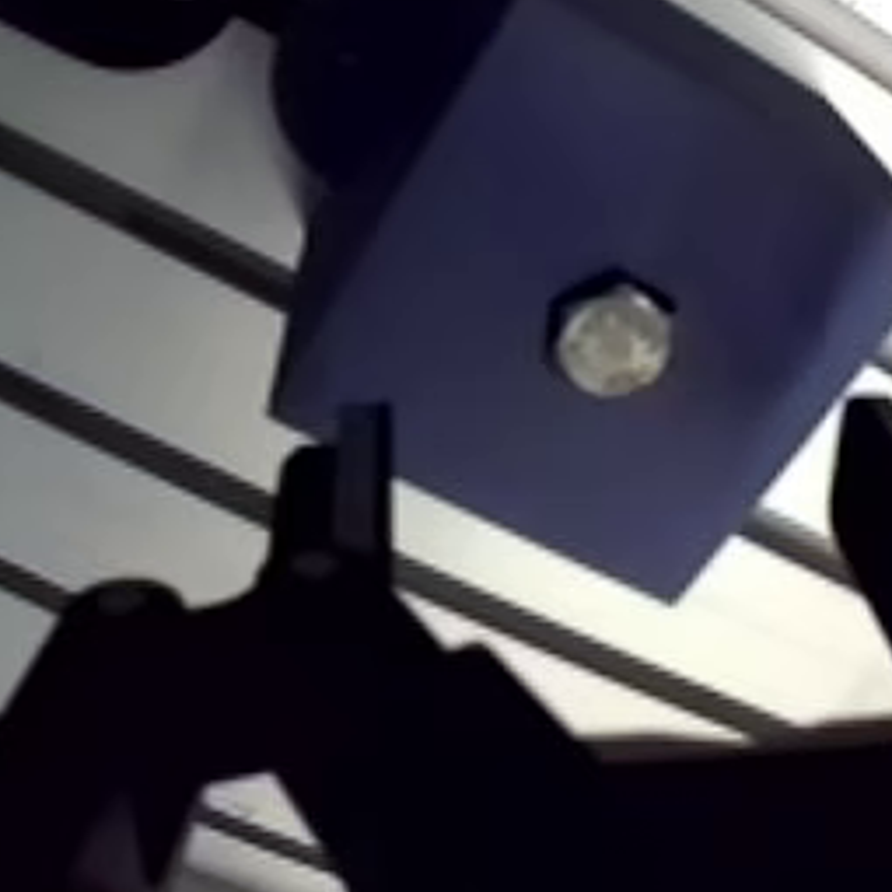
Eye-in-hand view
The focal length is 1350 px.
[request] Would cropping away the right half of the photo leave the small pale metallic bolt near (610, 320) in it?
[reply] no
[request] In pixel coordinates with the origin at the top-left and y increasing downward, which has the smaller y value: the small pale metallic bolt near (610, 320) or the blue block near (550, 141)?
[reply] the blue block
